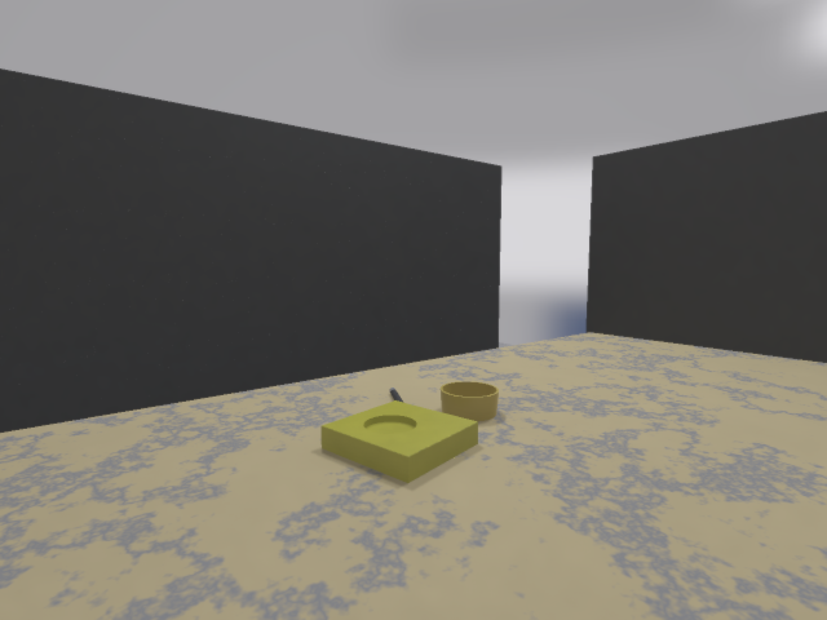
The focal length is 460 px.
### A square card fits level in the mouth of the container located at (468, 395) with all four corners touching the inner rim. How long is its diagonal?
About 6.5 centimeters.

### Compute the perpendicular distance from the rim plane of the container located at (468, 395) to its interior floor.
About 2.2 centimeters.

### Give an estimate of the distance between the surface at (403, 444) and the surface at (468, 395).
About 20.2 centimeters.

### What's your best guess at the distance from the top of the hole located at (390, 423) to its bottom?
About 0.7 centimeters.

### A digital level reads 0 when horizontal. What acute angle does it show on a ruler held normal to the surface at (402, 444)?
About 90 degrees.

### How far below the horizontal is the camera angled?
About 6 degrees.

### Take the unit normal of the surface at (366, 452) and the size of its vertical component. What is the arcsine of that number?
About 0 degrees.

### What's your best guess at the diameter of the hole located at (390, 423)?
About 5.2 centimeters.

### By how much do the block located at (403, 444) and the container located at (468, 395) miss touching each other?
About 4.1 centimeters.

